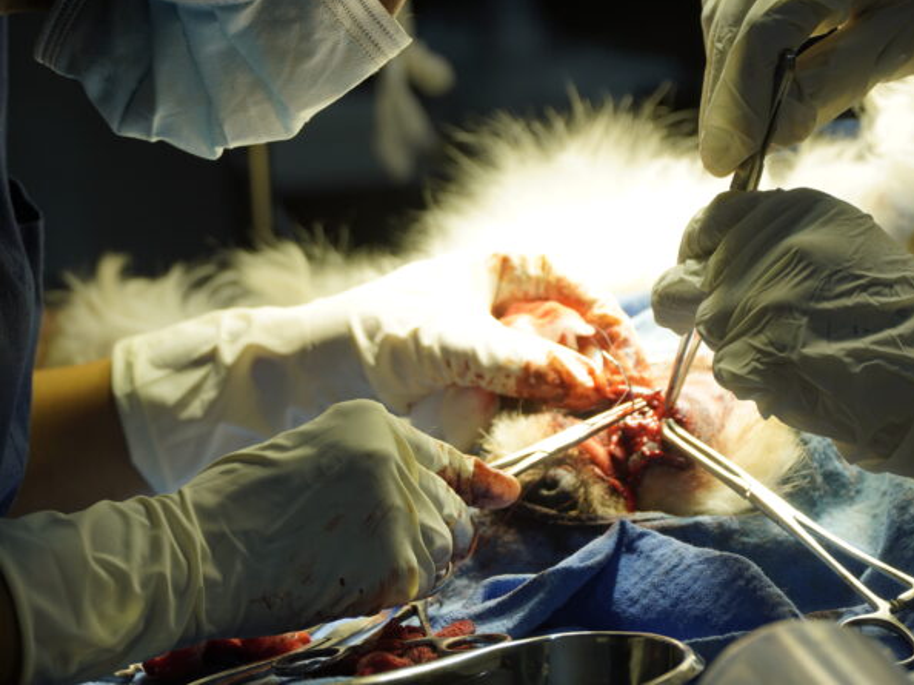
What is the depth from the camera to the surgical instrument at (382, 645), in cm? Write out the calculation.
Edges: (276, 674), (469, 619)
Real span across the view ≈ 8.2 cm
Apparent span = √((469 − 276)² + (674 − 619)²) = 201 px
Focal length ≈ 3470 px
Depth = focal length × real span ÷ apparent span = 3470 × 8.2 ÷ 201 = 141.6 cm
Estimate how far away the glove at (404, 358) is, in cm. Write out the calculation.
Edges: (126, 434), (623, 312)
Real span across the view ≈ 23.0 cm
Apparent span = √((623 − 126)² + (434 − 312)²) = 512 px
Depth = focal length × real span ÷ apparent span = 3470 × 23.0 ÷ 512 = 155.9 cm
